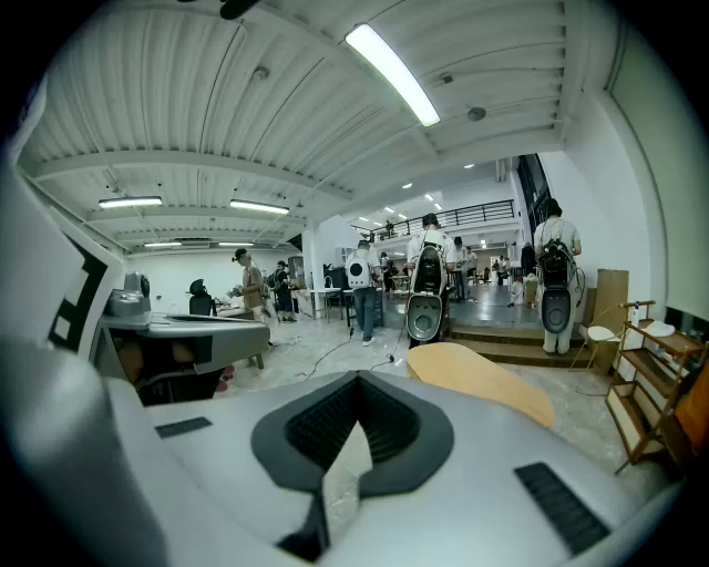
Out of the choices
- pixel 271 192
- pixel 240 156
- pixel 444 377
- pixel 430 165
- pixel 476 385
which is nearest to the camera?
pixel 476 385

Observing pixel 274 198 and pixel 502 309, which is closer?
pixel 502 309

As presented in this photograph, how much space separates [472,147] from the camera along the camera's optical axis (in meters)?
1.714

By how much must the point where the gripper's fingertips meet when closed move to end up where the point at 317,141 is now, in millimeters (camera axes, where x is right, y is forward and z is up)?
(-514, 1637, 1963)

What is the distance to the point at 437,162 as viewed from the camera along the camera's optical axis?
207.9 centimetres

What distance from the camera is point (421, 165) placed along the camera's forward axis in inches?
89.03

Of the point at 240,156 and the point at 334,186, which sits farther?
the point at 334,186

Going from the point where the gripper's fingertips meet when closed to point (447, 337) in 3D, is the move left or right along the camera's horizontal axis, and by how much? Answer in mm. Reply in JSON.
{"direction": "right", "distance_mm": 1308}

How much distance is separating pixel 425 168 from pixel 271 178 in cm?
242.3

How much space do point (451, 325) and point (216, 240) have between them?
673.2 cm

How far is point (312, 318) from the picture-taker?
14.329 feet

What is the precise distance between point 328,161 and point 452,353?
114.28 inches

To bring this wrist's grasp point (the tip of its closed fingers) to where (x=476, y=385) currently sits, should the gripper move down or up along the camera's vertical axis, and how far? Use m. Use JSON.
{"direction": "down", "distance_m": 0.456}

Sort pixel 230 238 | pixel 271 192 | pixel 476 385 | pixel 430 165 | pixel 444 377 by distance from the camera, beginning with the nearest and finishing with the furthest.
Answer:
1. pixel 476 385
2. pixel 444 377
3. pixel 430 165
4. pixel 271 192
5. pixel 230 238

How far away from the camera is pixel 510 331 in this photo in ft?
5.610

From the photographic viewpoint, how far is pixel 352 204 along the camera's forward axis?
11.449 feet

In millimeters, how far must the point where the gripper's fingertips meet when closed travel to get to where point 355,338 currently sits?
2782

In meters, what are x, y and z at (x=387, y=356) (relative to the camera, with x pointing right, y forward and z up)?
(0.383, 2.047, -0.885)

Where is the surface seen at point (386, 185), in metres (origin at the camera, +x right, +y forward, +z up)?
(0.523, 2.752, 1.859)

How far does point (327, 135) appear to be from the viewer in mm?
1665

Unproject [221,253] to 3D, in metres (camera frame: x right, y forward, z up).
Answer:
(-4.545, 4.621, 1.146)

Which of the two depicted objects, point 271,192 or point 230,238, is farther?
point 230,238

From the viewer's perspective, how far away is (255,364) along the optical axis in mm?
1890

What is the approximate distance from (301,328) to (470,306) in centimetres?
358.8

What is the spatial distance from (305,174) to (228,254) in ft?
13.962

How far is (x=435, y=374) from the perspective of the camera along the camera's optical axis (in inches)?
33.62

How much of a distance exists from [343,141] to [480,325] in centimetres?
320.6
